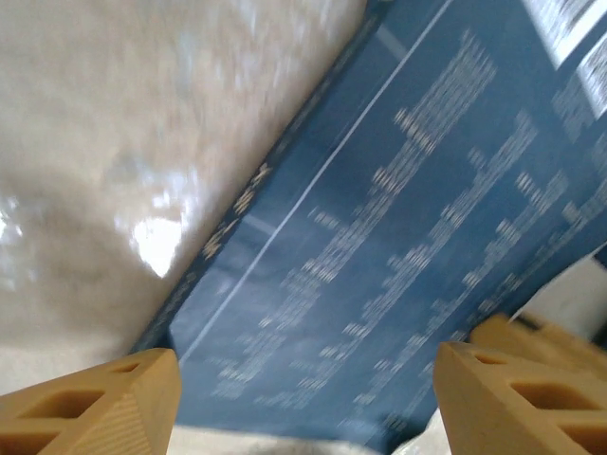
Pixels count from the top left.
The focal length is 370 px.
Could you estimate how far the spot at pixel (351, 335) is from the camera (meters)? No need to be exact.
0.12 m
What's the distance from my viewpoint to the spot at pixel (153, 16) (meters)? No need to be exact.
0.07 m
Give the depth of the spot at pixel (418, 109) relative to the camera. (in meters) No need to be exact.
0.09 m
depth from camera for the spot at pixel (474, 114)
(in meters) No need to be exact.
0.10 m
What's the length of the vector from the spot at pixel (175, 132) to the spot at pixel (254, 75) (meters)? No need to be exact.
0.02 m
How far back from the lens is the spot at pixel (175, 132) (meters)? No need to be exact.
0.08 m
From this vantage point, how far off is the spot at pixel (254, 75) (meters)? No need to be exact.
0.08 m
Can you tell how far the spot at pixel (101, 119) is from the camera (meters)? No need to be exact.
0.07 m
